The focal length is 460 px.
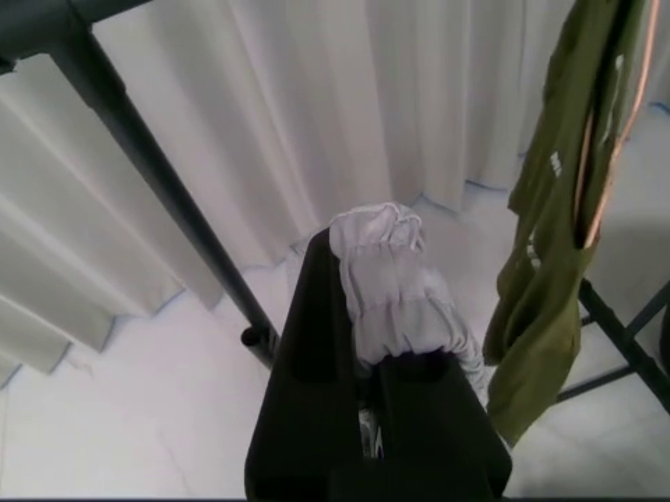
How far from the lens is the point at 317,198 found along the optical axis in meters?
1.242

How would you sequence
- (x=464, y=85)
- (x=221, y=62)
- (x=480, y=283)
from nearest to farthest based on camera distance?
(x=221, y=62), (x=464, y=85), (x=480, y=283)

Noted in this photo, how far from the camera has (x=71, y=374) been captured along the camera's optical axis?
52.85 inches

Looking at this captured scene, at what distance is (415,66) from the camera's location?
1.060m

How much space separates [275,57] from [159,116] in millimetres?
269

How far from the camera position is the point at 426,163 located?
1329mm

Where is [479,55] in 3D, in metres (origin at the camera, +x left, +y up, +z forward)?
(-0.333, 0.455, 1.065)

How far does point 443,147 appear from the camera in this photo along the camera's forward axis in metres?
1.246

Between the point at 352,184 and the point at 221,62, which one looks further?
the point at 352,184

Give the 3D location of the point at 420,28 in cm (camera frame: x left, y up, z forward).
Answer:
(-18.2, 47.7, 97.5)

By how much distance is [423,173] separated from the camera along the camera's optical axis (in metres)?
1.371

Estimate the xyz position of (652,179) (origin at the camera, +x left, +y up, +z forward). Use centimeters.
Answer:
(-94.0, 21.3, 138.6)

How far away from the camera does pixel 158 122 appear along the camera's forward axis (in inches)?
36.44

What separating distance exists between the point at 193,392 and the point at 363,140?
0.840 meters

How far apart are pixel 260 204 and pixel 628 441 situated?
40.96 inches

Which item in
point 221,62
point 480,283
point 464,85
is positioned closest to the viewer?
point 221,62

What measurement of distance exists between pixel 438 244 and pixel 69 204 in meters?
0.994

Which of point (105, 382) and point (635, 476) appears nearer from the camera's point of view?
point (635, 476)

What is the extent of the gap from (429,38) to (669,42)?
68.4cm

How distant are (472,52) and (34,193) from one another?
1025 mm

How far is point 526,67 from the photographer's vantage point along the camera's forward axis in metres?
1.127

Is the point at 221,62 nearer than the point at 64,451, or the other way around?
the point at 221,62

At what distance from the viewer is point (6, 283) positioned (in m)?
1.063
